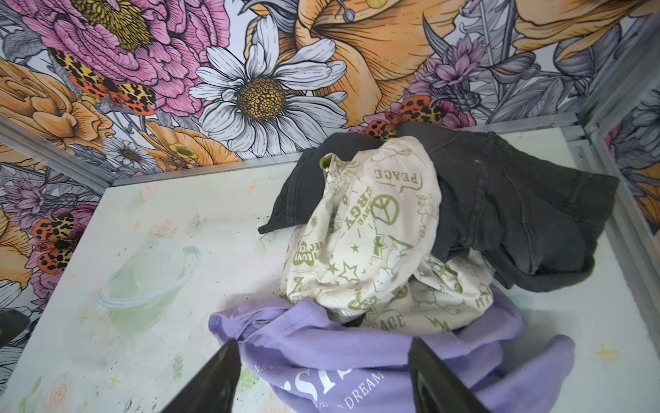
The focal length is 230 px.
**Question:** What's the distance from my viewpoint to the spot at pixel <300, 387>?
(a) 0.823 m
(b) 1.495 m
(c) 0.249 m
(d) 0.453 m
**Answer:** c

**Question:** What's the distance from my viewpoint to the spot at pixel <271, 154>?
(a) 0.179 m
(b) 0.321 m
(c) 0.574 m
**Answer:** c

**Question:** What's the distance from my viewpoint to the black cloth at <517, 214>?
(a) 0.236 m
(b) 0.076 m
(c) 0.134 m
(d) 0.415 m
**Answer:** a

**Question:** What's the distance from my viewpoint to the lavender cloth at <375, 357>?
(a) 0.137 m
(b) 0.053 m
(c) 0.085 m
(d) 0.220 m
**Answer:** d

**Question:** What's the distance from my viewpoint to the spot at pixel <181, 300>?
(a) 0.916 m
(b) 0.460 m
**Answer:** b

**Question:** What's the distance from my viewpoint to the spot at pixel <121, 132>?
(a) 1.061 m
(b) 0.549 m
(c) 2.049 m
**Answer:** b

